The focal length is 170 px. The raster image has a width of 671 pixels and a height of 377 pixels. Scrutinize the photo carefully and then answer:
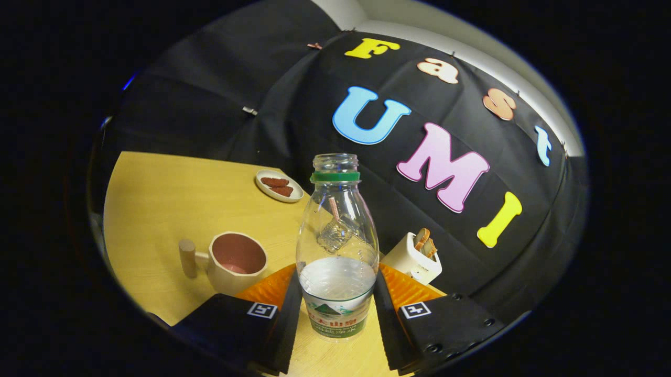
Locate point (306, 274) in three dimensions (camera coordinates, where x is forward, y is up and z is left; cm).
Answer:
(10.3, -6.1, 2.2)

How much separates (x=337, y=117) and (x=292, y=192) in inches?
18.14

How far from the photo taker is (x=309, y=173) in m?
0.822

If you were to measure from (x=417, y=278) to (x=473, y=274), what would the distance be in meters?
0.582

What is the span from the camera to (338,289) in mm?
97

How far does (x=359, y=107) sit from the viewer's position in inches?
27.96

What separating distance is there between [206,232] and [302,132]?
731 mm

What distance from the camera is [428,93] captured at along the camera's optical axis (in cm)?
59.0

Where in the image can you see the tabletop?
(157, 209)

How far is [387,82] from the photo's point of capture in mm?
650

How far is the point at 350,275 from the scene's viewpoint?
0.324ft

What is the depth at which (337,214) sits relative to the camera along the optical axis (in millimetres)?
100

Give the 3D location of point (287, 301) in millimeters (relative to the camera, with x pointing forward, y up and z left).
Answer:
(82, -75, 32)

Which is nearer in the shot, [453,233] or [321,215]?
[321,215]

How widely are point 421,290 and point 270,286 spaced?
10.4 cm

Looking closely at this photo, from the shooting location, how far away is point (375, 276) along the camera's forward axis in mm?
109

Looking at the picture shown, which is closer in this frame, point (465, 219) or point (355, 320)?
point (355, 320)

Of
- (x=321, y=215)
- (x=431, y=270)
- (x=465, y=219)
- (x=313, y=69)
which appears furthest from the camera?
(x=313, y=69)
